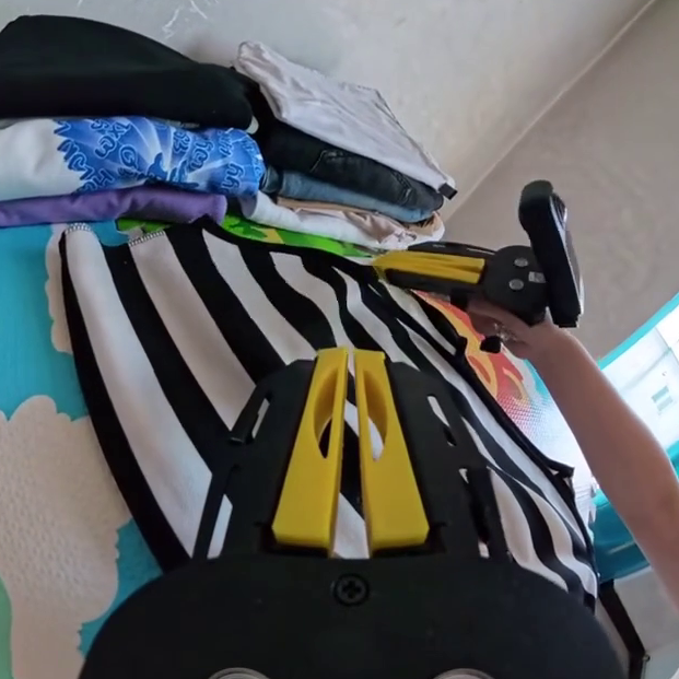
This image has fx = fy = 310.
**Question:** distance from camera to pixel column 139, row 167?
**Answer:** Approximately 23.2 centimeters

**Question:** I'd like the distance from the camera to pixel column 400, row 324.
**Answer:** Approximately 41.9 centimeters

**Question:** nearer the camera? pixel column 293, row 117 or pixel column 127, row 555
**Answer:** Pixel column 127, row 555

